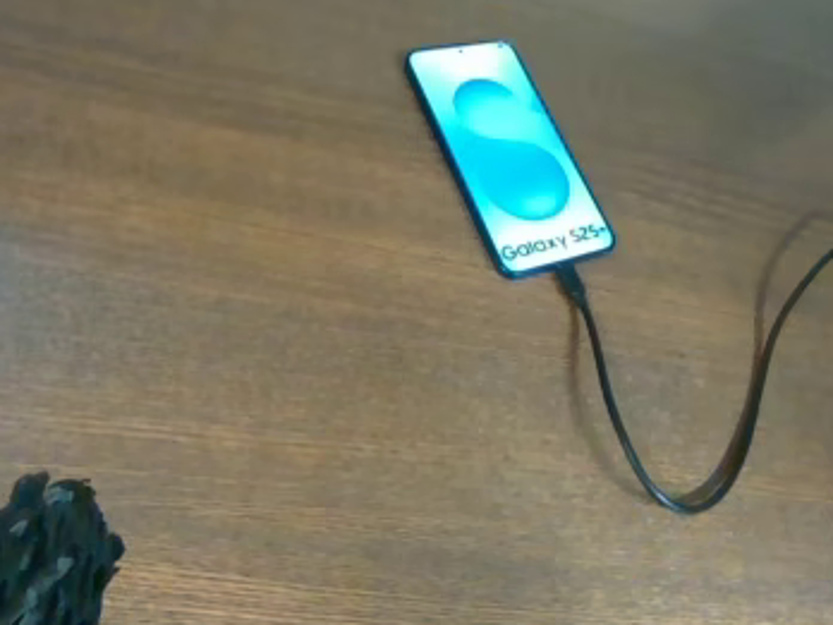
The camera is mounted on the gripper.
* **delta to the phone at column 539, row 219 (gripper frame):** Right 3.3 cm, down 10.7 cm and forward 32.9 cm.
